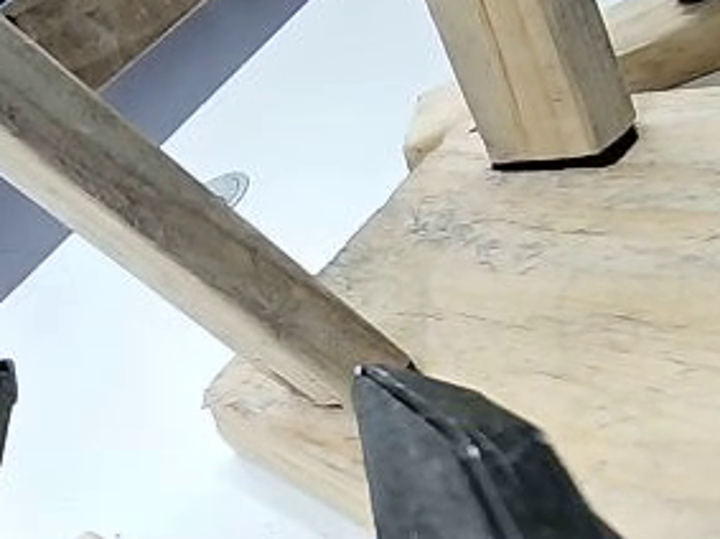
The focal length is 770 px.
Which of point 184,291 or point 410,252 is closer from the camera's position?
point 184,291

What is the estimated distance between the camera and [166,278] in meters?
0.16

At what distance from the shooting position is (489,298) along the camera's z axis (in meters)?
0.20

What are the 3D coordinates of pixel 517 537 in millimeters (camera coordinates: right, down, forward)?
(12, 21, 63)

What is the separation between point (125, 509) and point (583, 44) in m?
0.19

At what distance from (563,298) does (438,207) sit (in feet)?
0.22

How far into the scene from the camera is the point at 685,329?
0.16 meters

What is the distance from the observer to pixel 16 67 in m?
0.14

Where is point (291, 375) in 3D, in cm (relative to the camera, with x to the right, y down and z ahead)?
(-1.6, 2.5, 18.2)

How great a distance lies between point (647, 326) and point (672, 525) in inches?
1.84

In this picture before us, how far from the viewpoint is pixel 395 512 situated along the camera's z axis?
8.6cm

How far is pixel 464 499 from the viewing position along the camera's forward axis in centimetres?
6.9

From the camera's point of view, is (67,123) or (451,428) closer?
(451,428)

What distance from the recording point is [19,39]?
0.14 meters

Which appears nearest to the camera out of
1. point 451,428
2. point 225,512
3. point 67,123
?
point 451,428

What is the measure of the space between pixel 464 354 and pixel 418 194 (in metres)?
0.08

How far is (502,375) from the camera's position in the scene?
173mm

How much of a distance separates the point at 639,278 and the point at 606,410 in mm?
37

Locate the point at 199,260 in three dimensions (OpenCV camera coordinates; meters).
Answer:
(-0.033, -0.002, 0.156)

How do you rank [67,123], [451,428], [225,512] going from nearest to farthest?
1. [451,428]
2. [67,123]
3. [225,512]

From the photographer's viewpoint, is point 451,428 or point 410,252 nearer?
point 451,428

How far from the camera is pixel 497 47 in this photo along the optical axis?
22.0 centimetres

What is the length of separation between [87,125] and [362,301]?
0.335ft
